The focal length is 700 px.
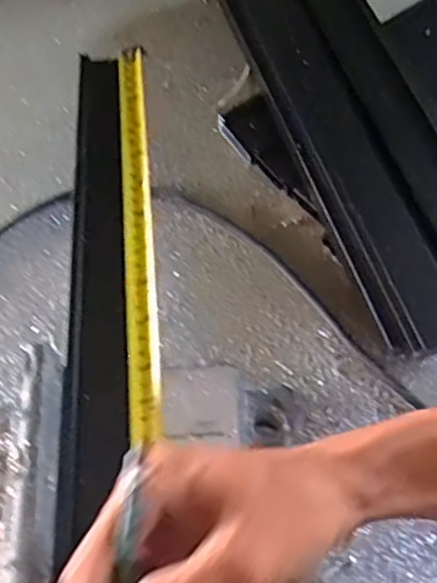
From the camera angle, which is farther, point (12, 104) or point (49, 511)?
point (12, 104)

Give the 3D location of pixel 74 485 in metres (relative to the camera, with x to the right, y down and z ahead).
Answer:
(-0.078, 0.105, 0.389)

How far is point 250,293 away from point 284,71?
0.182 m

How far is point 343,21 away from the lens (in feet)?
1.905

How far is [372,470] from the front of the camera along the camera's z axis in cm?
31.0

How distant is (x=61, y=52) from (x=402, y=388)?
42.7 cm

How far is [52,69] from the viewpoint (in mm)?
639

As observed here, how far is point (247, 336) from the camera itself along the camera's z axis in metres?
0.521

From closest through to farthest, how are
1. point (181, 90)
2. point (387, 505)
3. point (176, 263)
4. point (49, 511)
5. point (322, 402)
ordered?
point (387, 505)
point (49, 511)
point (322, 402)
point (176, 263)
point (181, 90)

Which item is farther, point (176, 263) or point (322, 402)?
point (176, 263)

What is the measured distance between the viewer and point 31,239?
0.562 meters

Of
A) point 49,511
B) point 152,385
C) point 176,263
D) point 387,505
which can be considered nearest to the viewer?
point 387,505

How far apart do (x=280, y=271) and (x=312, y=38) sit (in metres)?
0.199

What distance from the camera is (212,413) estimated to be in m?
0.418

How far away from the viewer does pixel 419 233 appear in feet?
1.614

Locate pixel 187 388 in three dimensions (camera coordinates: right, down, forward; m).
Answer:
(-0.018, 0.058, 0.427)

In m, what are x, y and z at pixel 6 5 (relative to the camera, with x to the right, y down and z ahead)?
(-0.207, -0.280, 0.678)

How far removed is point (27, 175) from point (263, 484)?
1.290 ft

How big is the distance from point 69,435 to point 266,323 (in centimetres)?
18.1

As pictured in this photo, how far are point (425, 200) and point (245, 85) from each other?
209mm

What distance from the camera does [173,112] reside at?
2.005 ft

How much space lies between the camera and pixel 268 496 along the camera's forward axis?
288 mm

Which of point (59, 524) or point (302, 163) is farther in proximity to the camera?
point (302, 163)
